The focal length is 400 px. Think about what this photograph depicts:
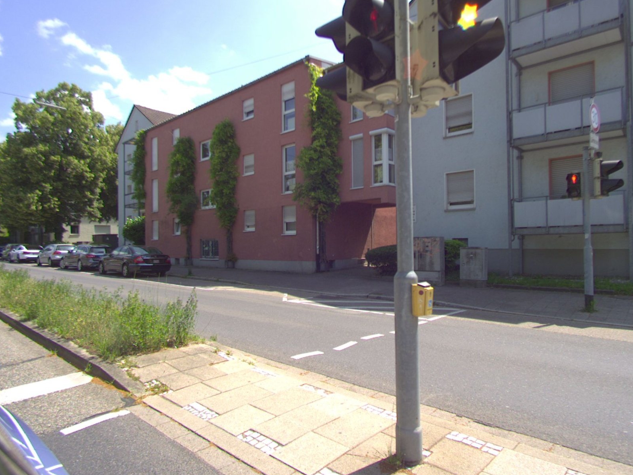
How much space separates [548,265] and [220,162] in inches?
612

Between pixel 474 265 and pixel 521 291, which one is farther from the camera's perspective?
pixel 474 265

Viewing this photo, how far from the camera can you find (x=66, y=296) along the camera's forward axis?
9195mm

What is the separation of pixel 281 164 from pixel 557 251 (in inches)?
465

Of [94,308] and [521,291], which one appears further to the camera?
[521,291]

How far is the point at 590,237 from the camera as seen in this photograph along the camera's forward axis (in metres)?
11.8

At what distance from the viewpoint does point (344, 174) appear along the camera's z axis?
17012 millimetres

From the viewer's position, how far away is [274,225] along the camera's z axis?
18786mm

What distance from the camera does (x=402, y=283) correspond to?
1341cm

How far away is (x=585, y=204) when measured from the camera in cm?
1086

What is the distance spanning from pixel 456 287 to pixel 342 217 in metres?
7.53

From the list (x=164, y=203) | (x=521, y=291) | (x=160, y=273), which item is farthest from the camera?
(x=164, y=203)

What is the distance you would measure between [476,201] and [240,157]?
39.7 feet

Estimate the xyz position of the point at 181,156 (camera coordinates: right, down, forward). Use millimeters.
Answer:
(-7825, -4608, 23571)

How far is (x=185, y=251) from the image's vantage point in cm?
2455

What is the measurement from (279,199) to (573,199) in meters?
11.8

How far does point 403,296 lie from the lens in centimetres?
1085

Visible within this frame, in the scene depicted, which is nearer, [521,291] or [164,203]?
[521,291]

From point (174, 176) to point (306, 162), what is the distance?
37.8ft

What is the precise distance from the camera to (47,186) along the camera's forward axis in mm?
36514

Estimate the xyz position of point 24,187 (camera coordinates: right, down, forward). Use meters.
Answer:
(-26.70, -4.49, 37.75)

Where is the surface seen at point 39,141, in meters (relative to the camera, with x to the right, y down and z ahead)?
(-27.36, -9.26, 40.74)

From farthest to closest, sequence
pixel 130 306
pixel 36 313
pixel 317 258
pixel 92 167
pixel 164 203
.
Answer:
1. pixel 92 167
2. pixel 164 203
3. pixel 317 258
4. pixel 130 306
5. pixel 36 313
